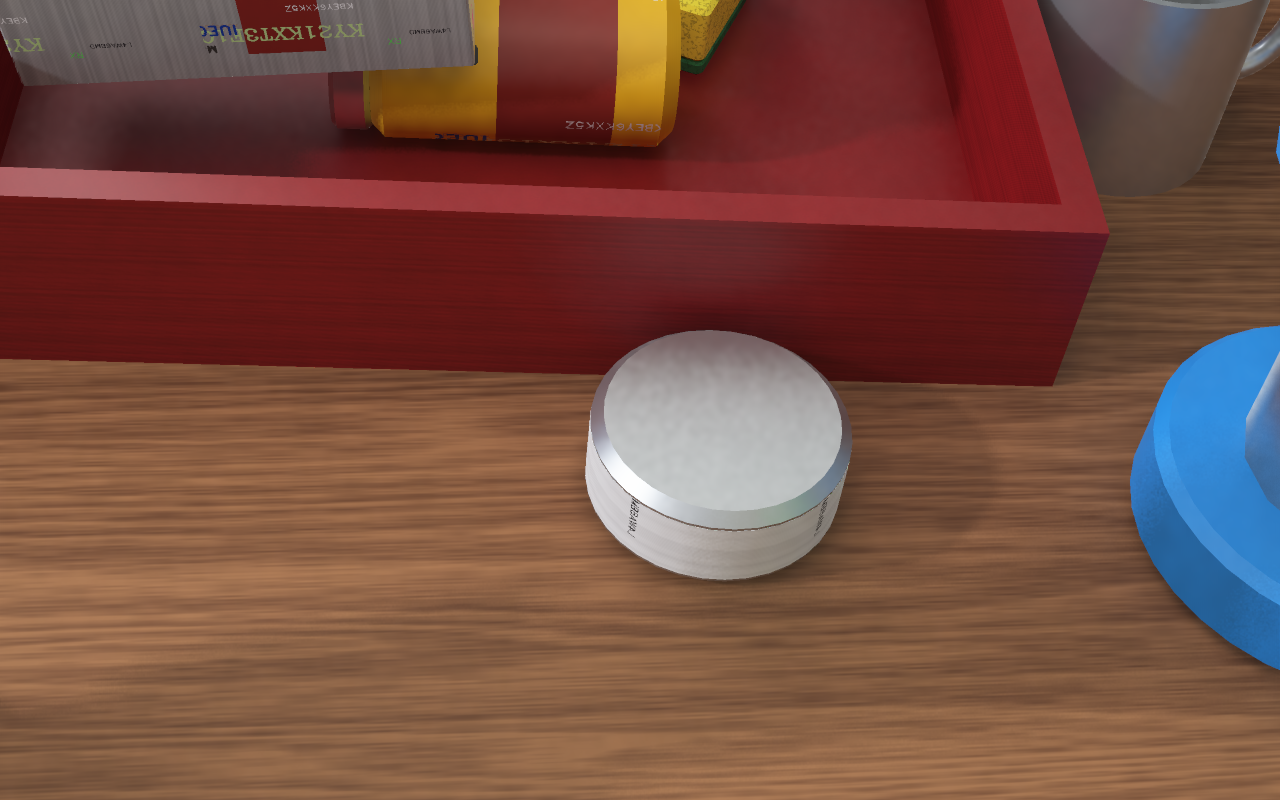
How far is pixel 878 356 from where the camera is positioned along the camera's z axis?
0.631 meters

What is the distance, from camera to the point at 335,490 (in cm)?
58.8

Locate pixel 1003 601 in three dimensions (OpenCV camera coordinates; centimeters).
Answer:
(11.7, 6.5, 58.1)

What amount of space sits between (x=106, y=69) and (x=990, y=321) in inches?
12.61

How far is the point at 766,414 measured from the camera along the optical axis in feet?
1.900

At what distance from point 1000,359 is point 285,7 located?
0.276 m

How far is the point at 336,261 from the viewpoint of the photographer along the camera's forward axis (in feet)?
1.925

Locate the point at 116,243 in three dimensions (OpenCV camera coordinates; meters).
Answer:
(-0.168, -0.050, 0.577)

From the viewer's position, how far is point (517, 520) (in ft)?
1.924

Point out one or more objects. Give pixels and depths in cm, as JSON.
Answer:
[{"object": "can", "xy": [716, 454], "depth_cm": 56.6}]

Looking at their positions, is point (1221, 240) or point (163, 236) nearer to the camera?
point (163, 236)

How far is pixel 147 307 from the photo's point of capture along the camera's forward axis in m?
0.599

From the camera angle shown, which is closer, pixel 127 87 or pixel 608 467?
pixel 608 467

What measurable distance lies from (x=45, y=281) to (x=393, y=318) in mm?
113

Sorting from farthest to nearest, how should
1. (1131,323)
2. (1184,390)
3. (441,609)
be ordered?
(1131,323)
(1184,390)
(441,609)

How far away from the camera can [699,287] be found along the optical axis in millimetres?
602

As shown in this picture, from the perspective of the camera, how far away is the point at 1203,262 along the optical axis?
0.699m

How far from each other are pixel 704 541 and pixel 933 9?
32.6cm
